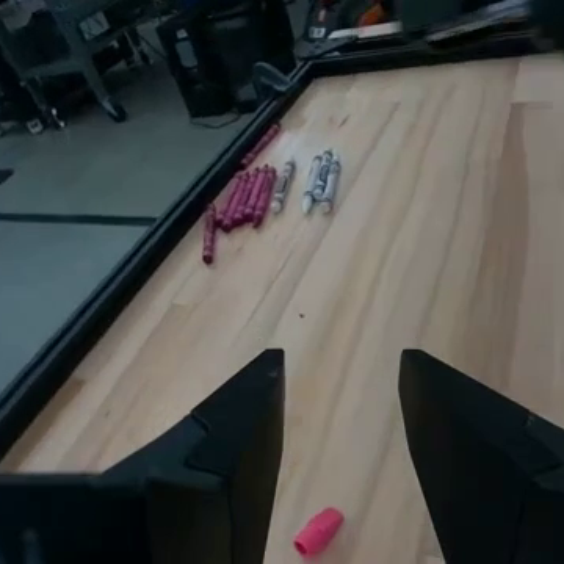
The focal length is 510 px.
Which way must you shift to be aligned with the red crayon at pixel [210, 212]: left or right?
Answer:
left
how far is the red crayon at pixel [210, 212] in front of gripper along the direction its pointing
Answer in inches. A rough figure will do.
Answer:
14 inches
